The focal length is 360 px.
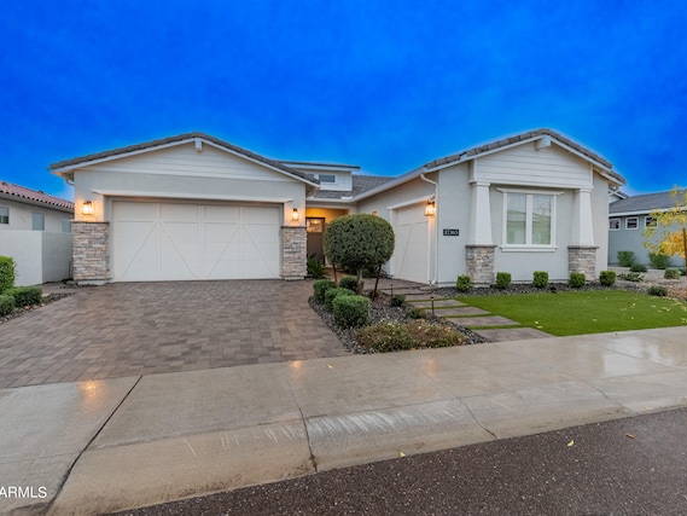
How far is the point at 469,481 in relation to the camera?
8.14 ft

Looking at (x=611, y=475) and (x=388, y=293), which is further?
(x=388, y=293)

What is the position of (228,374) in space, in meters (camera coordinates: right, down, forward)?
(-1.38, 1.40, 4.35)

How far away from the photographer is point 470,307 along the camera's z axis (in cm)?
873

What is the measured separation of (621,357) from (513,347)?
139 centimetres

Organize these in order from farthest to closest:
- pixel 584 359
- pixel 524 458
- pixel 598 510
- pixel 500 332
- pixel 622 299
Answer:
pixel 622 299, pixel 500 332, pixel 584 359, pixel 524 458, pixel 598 510

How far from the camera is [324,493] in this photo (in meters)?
2.36

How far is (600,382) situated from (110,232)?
13.3 m

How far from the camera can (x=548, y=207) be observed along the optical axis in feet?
39.9

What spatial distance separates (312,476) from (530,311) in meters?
7.32

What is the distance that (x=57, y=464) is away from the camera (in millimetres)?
2607

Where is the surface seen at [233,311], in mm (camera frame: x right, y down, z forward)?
(-2376, 1153, 7819)

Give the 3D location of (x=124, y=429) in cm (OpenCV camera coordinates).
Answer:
(-186, 146, 309)

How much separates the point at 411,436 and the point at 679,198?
82.0 ft

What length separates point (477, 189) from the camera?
11.2 m

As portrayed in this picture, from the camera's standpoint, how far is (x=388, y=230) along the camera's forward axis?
27.9 feet

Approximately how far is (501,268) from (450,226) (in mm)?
2270

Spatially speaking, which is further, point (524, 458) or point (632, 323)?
point (632, 323)

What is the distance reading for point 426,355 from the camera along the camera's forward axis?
5145 millimetres

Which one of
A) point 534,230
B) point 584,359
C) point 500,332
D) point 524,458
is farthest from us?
point 534,230

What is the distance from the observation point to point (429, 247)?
38.2ft

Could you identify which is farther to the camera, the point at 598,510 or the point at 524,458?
the point at 524,458

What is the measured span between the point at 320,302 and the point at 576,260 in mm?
9153
